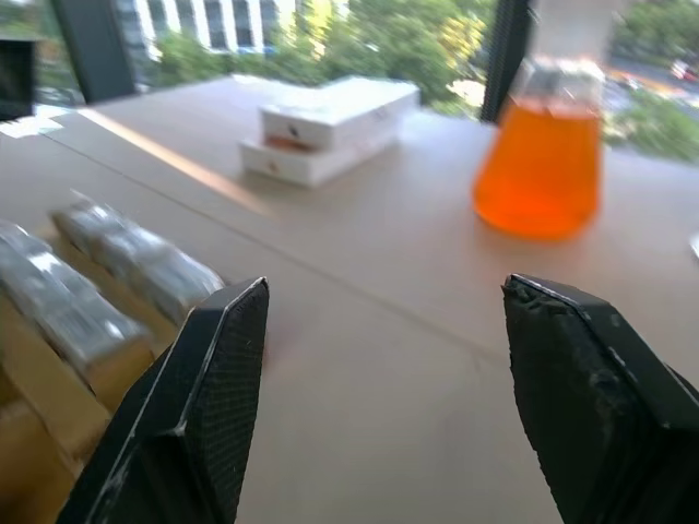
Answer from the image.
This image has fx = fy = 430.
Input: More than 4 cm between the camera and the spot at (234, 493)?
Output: yes
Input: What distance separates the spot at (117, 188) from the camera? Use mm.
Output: It's roughly 412 mm from the lens.
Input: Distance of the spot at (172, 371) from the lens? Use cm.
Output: 6.4 cm or so.
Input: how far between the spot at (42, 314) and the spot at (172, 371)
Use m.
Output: Estimated: 0.162 m.
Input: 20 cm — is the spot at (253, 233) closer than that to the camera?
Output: no
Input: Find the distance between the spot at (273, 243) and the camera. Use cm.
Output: Approximately 32.3 cm.
